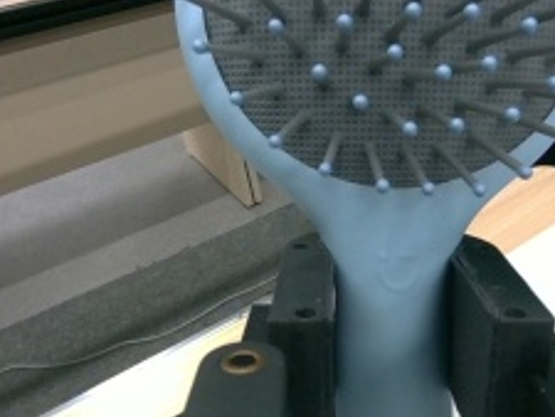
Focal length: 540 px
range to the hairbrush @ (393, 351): 9.1 cm
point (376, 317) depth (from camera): 9.0 cm
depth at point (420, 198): 8.6 cm
